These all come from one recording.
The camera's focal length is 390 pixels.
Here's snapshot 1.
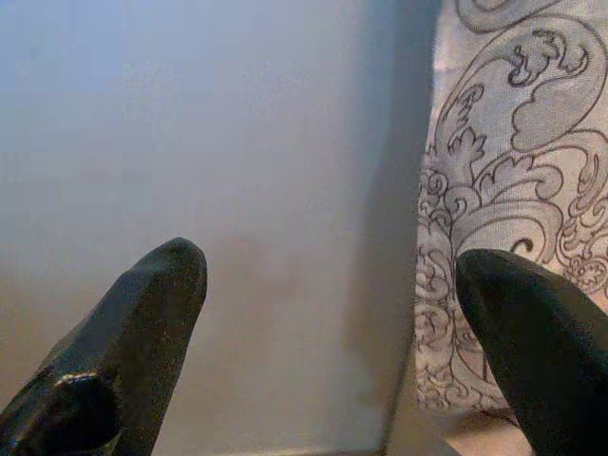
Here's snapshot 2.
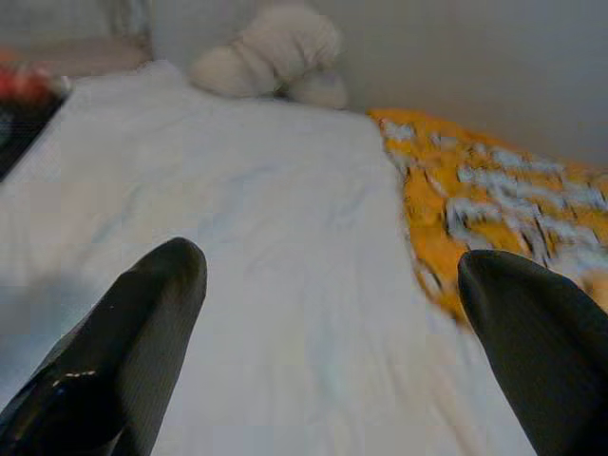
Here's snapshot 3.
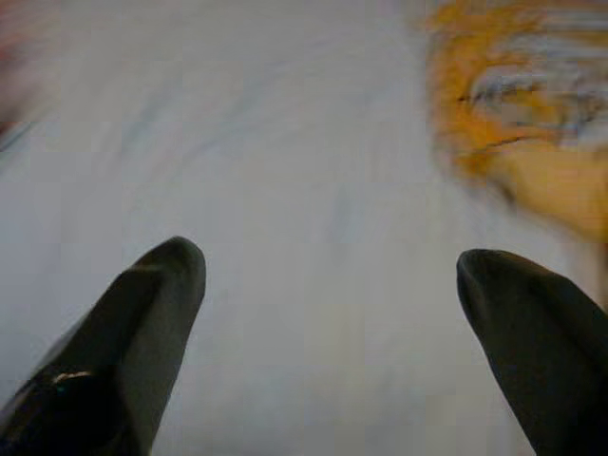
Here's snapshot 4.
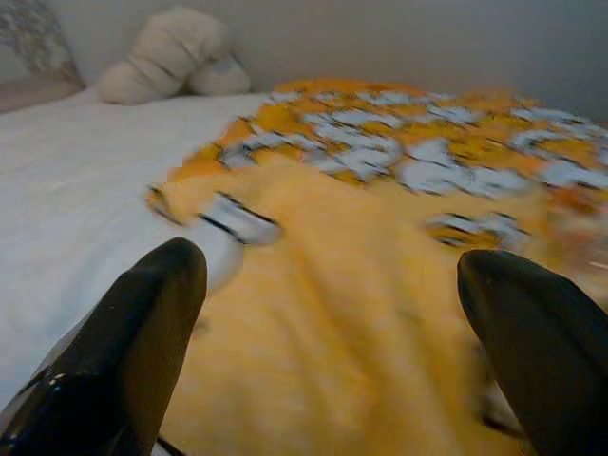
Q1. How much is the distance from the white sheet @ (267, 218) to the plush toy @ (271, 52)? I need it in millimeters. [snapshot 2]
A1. Best guess: 690 millimeters.

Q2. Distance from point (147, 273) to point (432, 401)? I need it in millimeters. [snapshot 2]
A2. Estimated: 295 millimeters.

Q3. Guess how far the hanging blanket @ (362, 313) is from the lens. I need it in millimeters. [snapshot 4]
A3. Looks like 259 millimeters.

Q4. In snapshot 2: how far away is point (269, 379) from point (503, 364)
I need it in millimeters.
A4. Just about 241 millimeters.

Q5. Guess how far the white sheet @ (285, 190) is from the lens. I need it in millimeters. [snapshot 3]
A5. Around 388 millimeters.

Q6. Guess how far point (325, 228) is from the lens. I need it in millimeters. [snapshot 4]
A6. Approximately 331 millimeters.

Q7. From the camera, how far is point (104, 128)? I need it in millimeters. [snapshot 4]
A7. I'd estimate 895 millimeters.

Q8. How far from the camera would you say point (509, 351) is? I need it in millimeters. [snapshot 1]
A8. 82 millimeters.

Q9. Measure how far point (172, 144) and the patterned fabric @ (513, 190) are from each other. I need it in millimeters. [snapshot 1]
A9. Approximately 306 millimeters.

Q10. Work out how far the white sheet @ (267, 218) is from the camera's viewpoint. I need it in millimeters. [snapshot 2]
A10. Its depth is about 514 millimeters.

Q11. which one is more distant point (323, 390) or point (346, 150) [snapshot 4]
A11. Point (346, 150).

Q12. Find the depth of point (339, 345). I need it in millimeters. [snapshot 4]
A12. 262 millimeters, roughly.

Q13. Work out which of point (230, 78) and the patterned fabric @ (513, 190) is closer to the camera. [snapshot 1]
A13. The patterned fabric @ (513, 190) sits closer.

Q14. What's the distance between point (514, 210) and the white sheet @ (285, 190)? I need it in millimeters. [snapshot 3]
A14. Estimated: 222 millimeters.

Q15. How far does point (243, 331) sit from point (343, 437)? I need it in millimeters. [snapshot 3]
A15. roughly 95 millimeters

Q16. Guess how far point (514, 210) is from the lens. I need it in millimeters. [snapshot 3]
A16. 371 millimeters.

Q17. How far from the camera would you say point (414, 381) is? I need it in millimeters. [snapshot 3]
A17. The depth is 260 millimeters.

